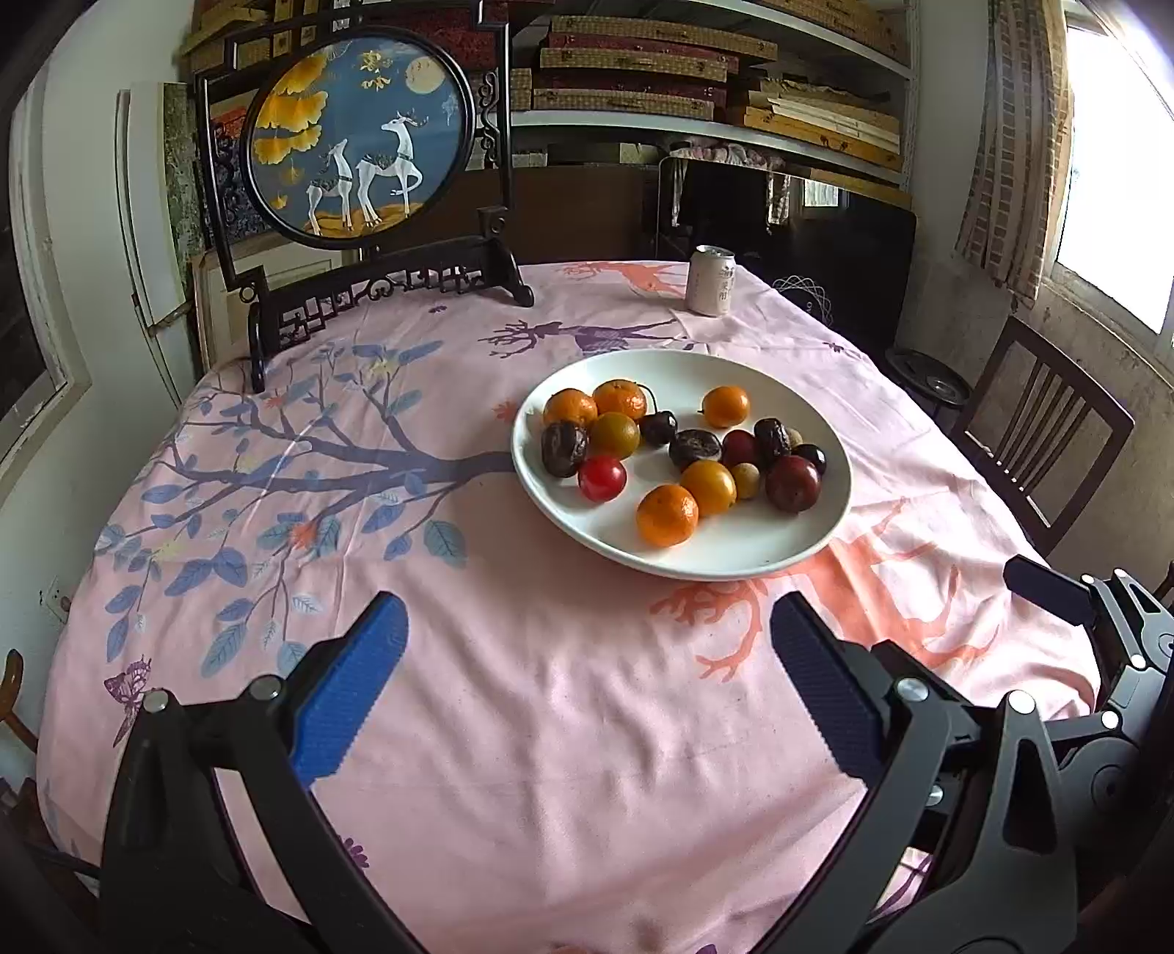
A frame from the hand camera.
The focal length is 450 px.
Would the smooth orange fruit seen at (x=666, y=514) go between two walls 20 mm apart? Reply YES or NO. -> NO
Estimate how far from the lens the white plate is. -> ~285 mm
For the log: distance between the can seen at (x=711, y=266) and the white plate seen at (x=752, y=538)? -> ~405 mm
